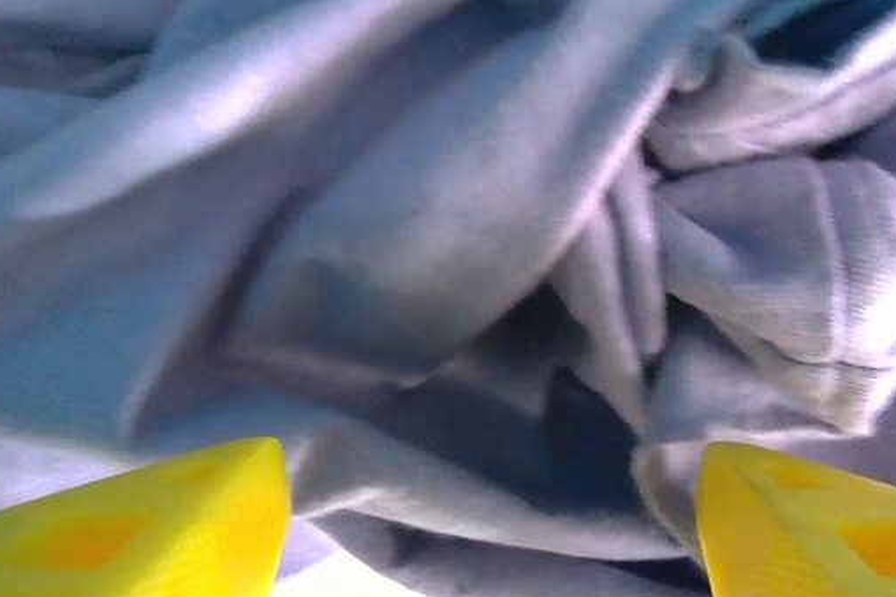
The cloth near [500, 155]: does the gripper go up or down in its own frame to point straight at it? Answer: Up
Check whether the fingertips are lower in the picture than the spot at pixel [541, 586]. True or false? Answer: False
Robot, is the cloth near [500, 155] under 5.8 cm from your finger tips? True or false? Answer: True
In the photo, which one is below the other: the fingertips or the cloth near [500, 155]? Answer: The fingertips
